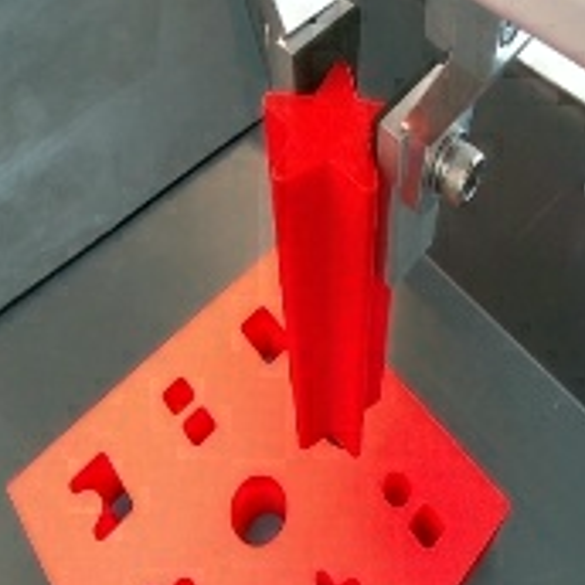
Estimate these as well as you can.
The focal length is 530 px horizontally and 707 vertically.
the peg at (331,263) distance from lens: 137 millimetres
closer to viewer the spot at pixel (369,79) vs the spot at pixel (209,110): the spot at pixel (369,79)
z offset the spot at pixel (471,232) from the spot at pixel (382,287): 281 millimetres
the spot at pixel (185,52) vs the spot at pixel (372,18) nearer: the spot at pixel (372,18)
